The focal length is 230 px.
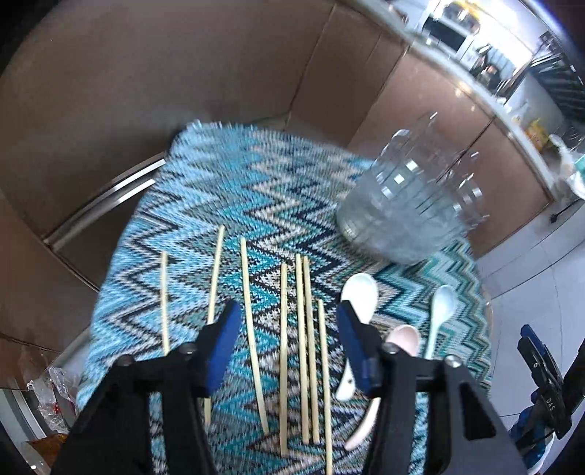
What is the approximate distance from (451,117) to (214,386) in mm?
1046

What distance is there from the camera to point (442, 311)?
0.25m

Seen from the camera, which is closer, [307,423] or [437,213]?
[307,423]

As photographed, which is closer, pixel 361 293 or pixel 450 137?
pixel 361 293

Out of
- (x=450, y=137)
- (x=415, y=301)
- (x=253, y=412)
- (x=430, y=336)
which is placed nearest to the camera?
(x=253, y=412)

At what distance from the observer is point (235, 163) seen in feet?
0.92

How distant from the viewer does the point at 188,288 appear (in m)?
0.19

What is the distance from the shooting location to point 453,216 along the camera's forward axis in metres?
0.19

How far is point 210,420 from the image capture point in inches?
5.43

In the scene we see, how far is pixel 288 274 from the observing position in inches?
8.93

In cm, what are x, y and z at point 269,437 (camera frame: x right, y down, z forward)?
(-1.8, 16.9, 14.3)

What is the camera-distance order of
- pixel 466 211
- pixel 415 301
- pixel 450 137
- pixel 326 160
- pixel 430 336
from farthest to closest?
pixel 450 137 → pixel 326 160 → pixel 415 301 → pixel 430 336 → pixel 466 211

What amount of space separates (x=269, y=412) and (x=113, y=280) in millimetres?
191

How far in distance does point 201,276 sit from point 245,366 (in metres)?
0.09

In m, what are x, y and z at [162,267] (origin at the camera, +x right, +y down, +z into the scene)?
(-0.121, 0.020, 0.188)

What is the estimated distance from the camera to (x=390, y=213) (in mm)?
204

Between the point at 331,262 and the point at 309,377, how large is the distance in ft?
0.41

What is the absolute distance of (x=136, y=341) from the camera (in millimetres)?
151

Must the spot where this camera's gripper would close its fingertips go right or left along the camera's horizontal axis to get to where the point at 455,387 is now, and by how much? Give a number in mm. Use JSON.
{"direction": "right", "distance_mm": 57}

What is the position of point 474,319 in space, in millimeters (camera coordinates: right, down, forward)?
(327, 130, 280)

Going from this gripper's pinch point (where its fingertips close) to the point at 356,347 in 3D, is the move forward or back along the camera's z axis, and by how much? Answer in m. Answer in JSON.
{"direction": "back", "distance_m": 0.048}

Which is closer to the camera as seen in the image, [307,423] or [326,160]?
[307,423]

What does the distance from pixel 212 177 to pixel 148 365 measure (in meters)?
0.24

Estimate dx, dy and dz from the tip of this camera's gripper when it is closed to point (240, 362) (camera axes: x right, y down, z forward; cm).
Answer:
(-4.3, 6.6, 4.2)

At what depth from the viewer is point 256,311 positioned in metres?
0.20

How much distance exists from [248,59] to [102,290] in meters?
0.37

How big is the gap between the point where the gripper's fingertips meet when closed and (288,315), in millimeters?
82
